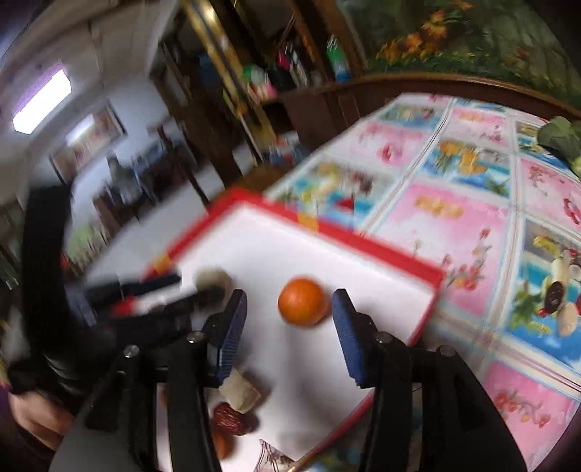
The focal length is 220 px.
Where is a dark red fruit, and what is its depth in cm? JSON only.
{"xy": [232, 418], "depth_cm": 10.1}
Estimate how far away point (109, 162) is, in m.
3.023
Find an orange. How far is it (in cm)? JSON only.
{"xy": [302, 306], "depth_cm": 13.5}
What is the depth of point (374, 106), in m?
1.136
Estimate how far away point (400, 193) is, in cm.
22.3
